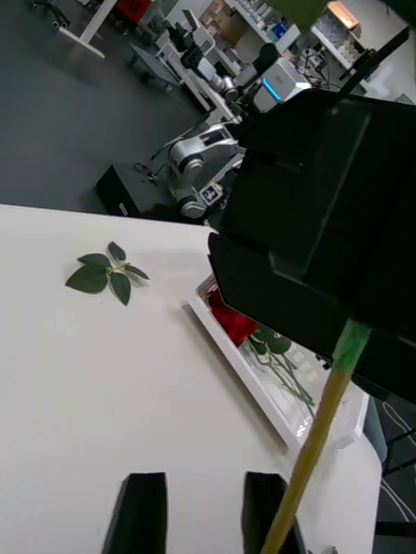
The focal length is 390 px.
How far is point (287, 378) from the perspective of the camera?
783 mm

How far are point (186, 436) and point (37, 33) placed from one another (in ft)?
12.770

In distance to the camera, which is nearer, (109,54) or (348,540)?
(348,540)

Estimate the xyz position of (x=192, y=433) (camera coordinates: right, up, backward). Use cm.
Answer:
(-2.0, -20.5, -50.6)

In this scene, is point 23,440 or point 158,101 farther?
point 158,101

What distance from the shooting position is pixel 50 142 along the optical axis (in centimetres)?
237.1

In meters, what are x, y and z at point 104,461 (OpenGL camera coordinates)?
(-0.104, -0.187, -0.388)

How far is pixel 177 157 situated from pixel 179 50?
515mm

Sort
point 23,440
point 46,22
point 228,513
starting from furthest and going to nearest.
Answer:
point 46,22 → point 228,513 → point 23,440

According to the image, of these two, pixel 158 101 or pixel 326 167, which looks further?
pixel 158 101

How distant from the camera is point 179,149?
81.75 inches

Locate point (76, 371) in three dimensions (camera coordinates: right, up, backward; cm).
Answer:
(-14.7, -10.6, -43.5)

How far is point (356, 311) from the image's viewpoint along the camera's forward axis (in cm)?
7.8

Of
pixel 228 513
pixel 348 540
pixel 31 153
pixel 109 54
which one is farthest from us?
pixel 109 54

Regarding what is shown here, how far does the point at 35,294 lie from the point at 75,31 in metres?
4.493

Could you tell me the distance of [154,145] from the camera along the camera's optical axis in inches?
145.22

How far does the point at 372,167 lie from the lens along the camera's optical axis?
0.253 feet

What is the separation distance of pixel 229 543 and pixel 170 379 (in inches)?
8.24

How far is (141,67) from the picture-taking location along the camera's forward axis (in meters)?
5.290

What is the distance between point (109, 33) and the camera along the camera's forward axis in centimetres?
513.4

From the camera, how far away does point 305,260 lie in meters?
0.081

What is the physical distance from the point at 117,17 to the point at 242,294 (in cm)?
679.5

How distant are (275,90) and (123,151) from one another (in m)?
1.463
